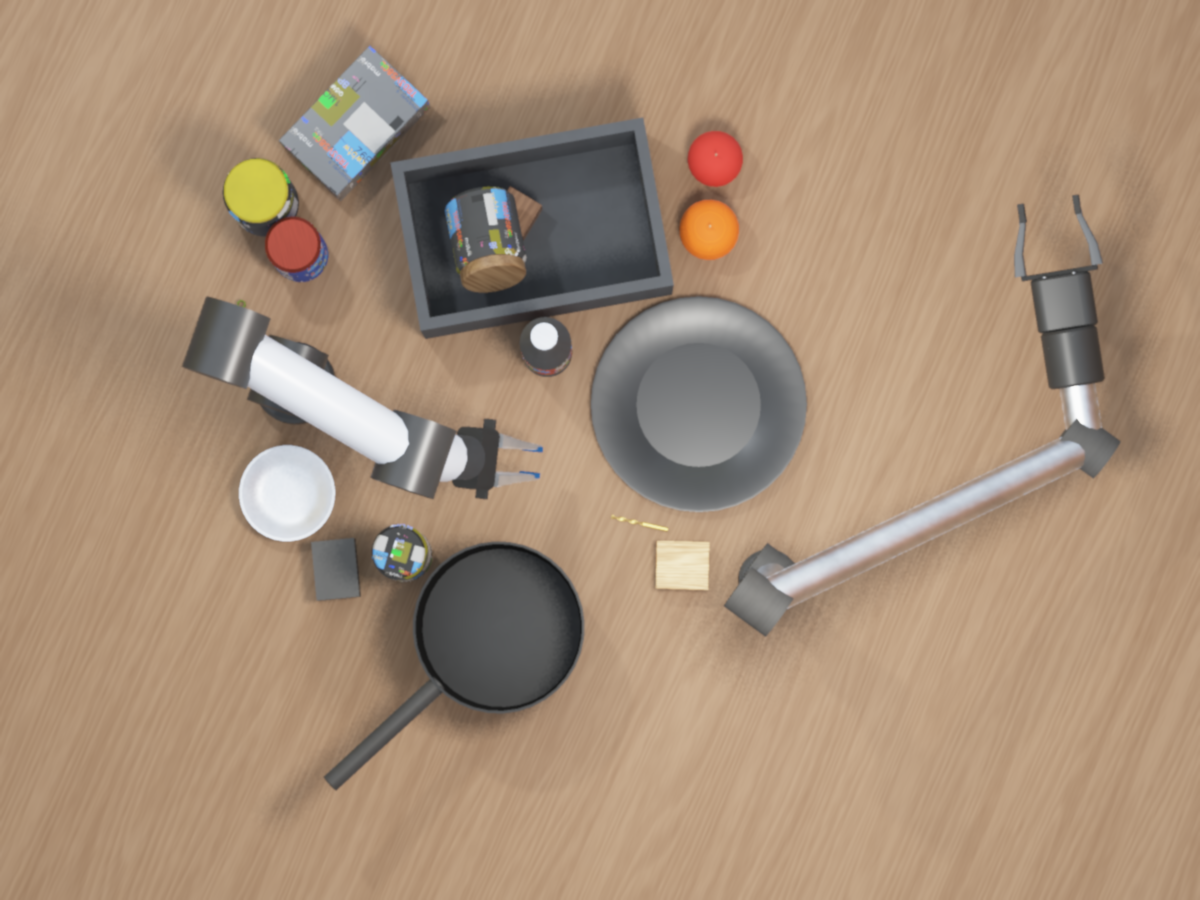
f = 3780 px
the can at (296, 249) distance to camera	4.40 m
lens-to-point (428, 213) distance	4.52 m
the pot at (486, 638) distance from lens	4.50 m
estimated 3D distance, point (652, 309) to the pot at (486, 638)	0.44 m
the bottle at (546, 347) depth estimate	4.29 m
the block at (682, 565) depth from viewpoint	4.47 m
